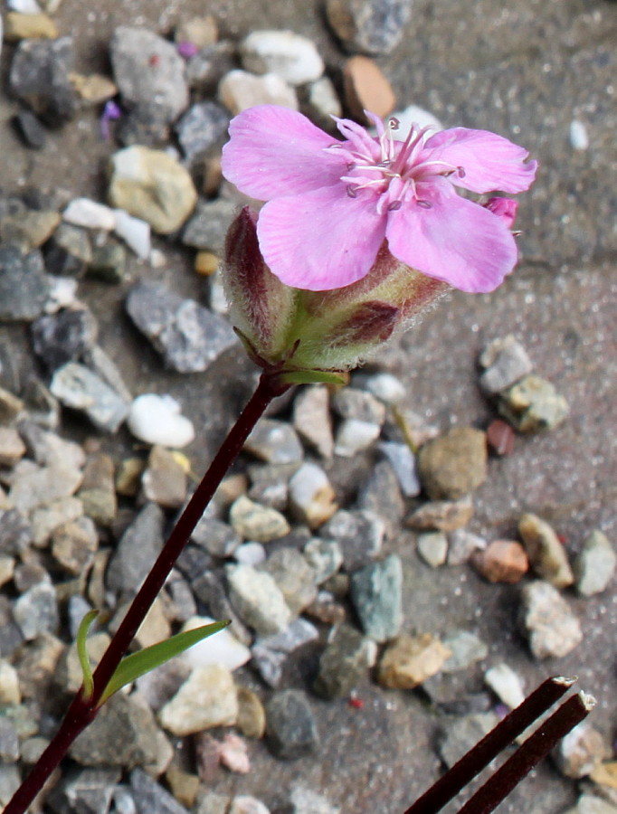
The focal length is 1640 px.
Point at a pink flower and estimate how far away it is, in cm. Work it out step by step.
Location: (374, 197)
Edges: (225, 175), (505, 219)
Apparent size = sqrt((505 - 225)**2 + (219 - 175)**2) = 283 px
Actual size ~ 2.0 cm
Distance from the camera = focal length * actual size / apparent size = 1640 * 2.0 / 283 = 11.6 cm
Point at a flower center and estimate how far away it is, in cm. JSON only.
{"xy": [389, 165], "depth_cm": 11.6}
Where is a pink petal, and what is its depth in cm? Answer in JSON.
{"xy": [452, 240], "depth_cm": 11.0}
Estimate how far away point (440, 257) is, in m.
0.109
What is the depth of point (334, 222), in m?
0.110
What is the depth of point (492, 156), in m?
0.119
